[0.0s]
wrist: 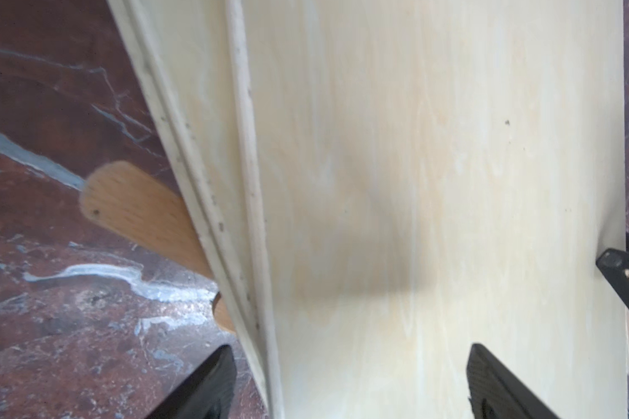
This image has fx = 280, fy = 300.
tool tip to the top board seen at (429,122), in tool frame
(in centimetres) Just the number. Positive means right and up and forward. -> 3.3, 6.0, 5.9
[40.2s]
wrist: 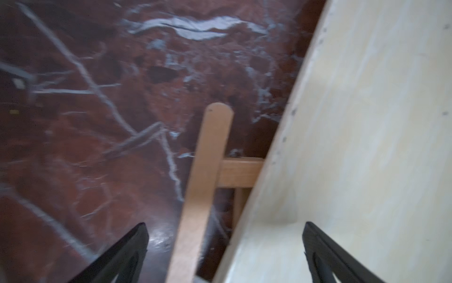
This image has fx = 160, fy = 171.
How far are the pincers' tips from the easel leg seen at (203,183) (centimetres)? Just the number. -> 3.0
